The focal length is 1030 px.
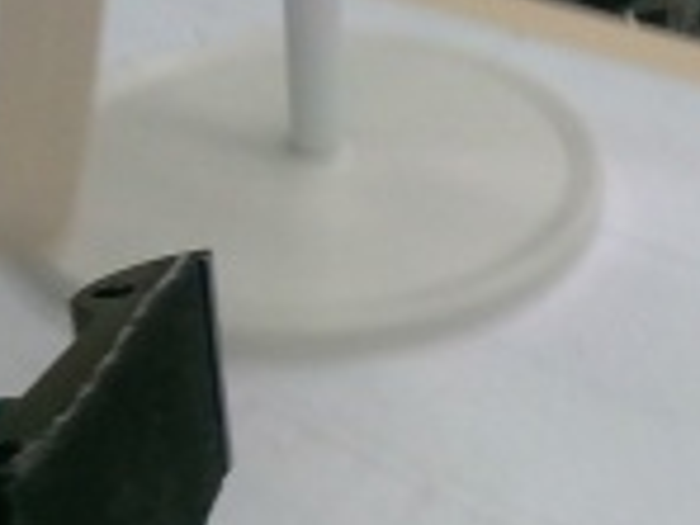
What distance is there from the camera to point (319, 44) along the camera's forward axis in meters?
0.351

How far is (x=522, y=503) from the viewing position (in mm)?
253

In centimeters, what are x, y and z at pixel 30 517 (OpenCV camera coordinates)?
(-2.0, 1.7, 6.9)

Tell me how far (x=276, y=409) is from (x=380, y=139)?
0.438 feet

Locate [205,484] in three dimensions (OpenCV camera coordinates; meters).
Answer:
(-0.013, 0.021, 0.100)

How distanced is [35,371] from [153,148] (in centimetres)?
11.0

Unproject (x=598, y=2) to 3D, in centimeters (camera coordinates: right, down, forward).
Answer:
(44.3, -46.2, 179.0)

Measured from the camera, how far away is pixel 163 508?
90mm

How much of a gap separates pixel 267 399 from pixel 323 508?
0.043m

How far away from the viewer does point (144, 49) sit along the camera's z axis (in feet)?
1.579

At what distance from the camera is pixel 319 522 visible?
0.252 m

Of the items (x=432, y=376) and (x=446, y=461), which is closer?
(x=446, y=461)

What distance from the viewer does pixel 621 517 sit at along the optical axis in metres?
0.248

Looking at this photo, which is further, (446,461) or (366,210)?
(366,210)

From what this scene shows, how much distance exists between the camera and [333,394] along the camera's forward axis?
0.289 metres

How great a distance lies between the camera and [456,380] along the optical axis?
0.292 m

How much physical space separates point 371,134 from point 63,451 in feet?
1.054

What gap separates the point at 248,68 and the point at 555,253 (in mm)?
174

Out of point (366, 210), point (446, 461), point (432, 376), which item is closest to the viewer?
point (446, 461)

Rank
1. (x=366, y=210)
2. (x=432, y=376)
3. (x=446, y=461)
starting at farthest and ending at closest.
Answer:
(x=366, y=210)
(x=432, y=376)
(x=446, y=461)

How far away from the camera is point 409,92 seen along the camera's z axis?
41.6cm
